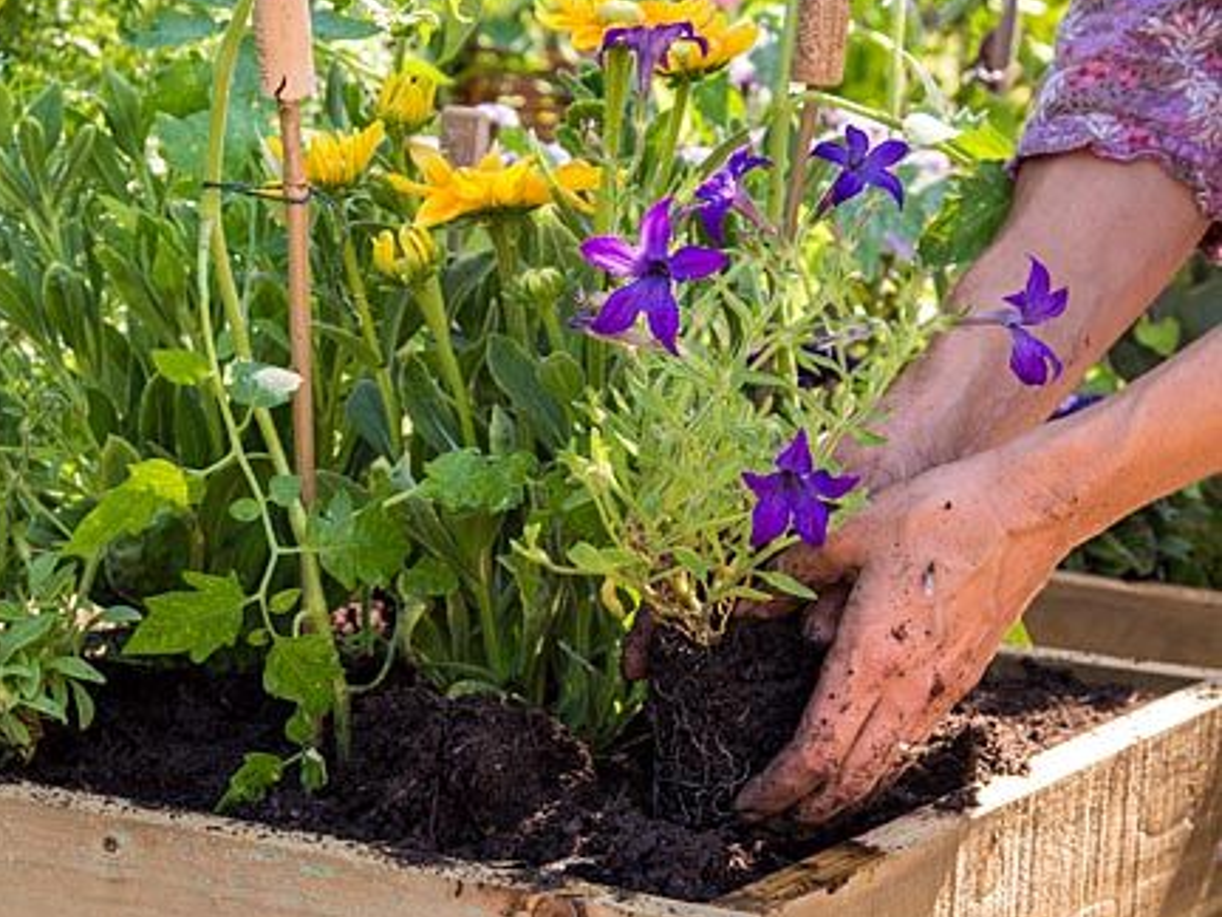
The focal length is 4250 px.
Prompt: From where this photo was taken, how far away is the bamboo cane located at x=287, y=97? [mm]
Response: It's roughly 1867mm from the lens.

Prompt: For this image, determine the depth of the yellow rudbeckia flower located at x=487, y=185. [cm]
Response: Depth: 189.6cm.

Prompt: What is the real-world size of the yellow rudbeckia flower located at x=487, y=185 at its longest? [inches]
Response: Roughly 3.4in at its longest.

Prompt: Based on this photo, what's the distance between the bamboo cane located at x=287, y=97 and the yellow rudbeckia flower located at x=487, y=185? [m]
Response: It comes to 0.100m.

